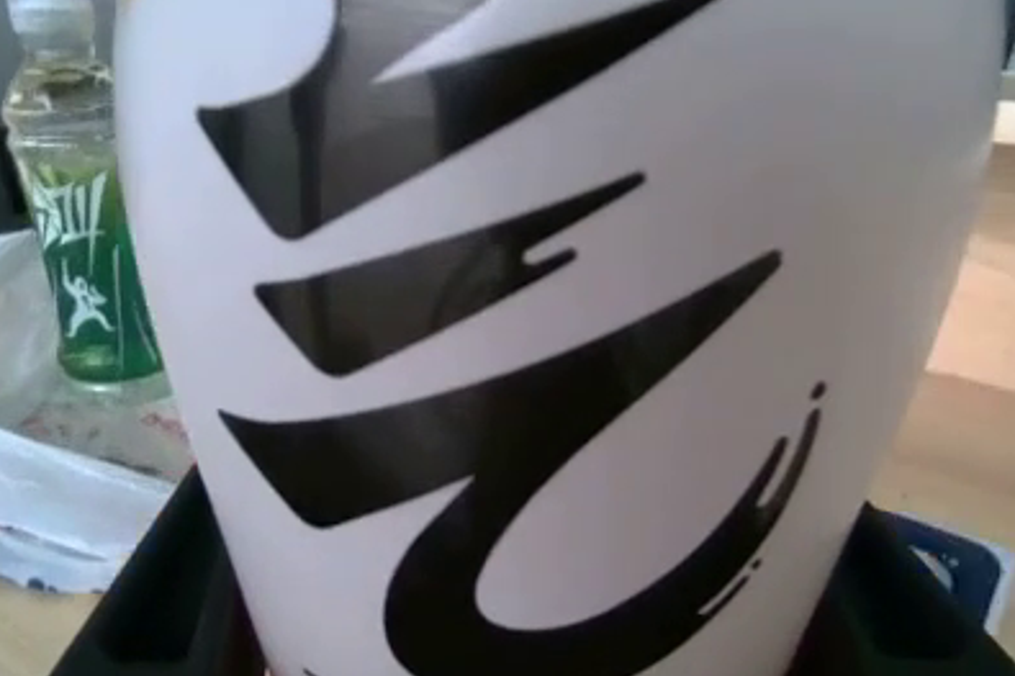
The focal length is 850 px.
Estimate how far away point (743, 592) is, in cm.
7.1
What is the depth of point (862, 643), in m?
0.08
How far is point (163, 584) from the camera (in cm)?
9.1
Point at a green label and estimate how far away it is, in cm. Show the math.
Position in the image: (104, 327)
Edge pixels: (71, 167), (114, 381)
Size in pixels = sqrt((114 - 71)**2 + (381 - 167)**2) = 218 px
True size ~ 12.1 cm
Depth = focal length * true size / size in pixels = 850 * 12.1 / 218 = 47.2 cm
